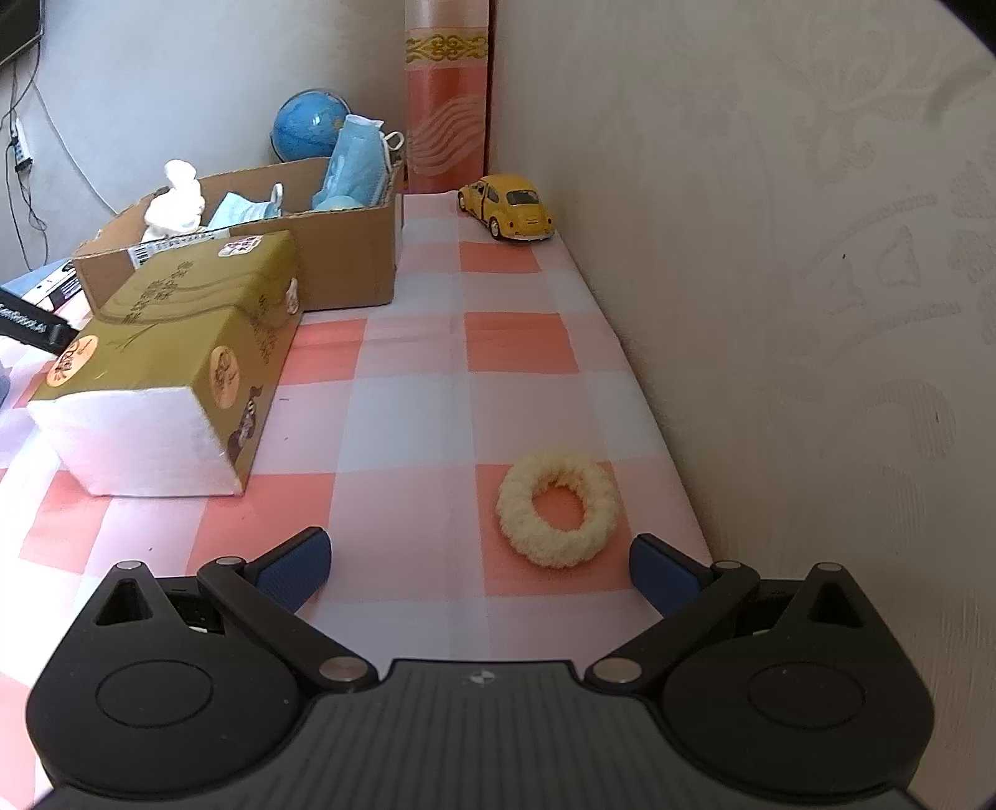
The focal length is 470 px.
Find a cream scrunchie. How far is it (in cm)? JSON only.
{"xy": [548, 546], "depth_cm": 14.4}
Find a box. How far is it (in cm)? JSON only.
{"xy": [157, 403], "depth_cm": 12.7}
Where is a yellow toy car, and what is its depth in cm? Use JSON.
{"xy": [506, 204], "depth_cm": 32.9}
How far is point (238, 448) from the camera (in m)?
0.159
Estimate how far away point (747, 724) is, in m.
0.041
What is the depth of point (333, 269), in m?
0.241
